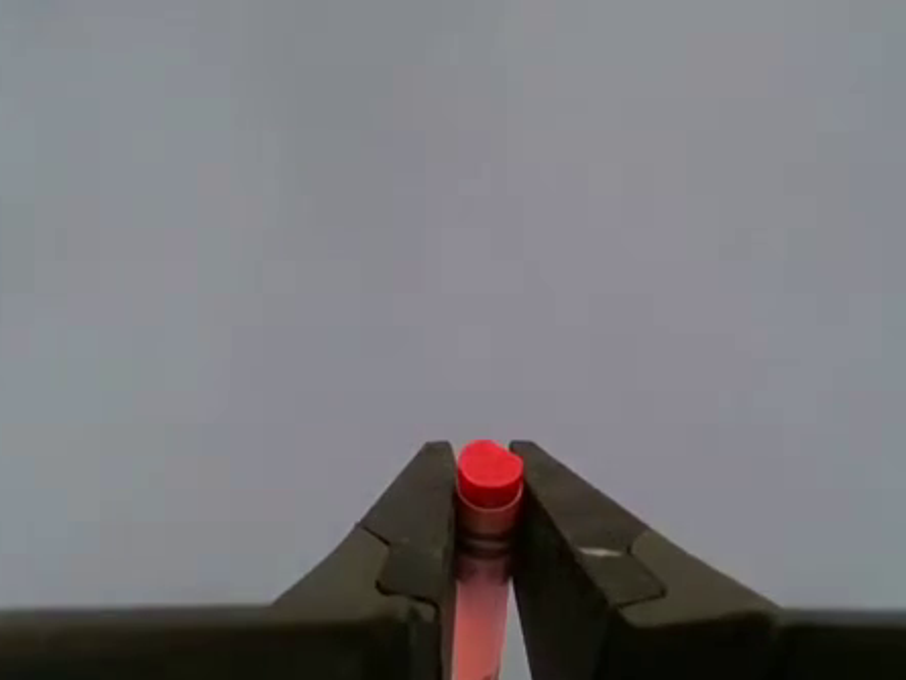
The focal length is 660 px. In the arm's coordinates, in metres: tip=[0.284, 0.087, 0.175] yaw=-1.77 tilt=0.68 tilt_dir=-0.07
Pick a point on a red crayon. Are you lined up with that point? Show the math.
Red crayon: at (485, 483)
Spot straight below the gripper: (493, 537)
Offset right in the picture: about 0.000 m
Offset up in the picture: about -0.004 m
Picture right, in the arm's axes = (cos(yaw), sin(yaw)) = (cos(-1.77), sin(-1.77)) = (-0.198, -0.980)
Picture up, in the arm's axes = (-sin(yaw), cos(yaw)) = (0.980, -0.198)
Move = offset right * picture right + offset up * picture up = 0.000 * (-0.198, -0.980) + (-0.004) * (0.980, -0.198) = (-0.004, 0.001) m
Goal = tip + move = (0.284, 0.087) + (-0.004, 0.001) = (0.280, 0.088) m
Length of the move = sqrt((-0.004)^2 + 0.001^2) = 0.004 m
Lined up (within 0.02 m)? 0.004 < 0.02, so yes
